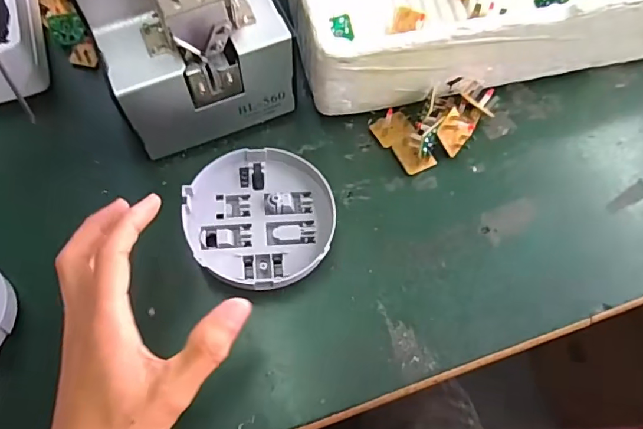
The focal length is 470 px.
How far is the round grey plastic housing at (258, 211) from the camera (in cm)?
33.6
